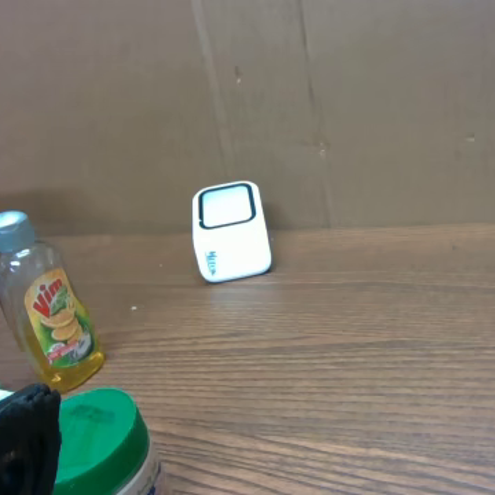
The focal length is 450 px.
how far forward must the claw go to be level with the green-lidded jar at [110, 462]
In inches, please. About 3.4 inches.
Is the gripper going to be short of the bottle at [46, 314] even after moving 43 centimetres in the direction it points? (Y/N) N.
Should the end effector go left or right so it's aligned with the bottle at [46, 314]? Left.
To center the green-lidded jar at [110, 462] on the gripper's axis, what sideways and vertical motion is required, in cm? Left 9.4 centimetres; down 12.3 centimetres.
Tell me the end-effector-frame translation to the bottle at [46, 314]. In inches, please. Left 8.4 inches; down 5.5 inches; forward 9.8 inches.
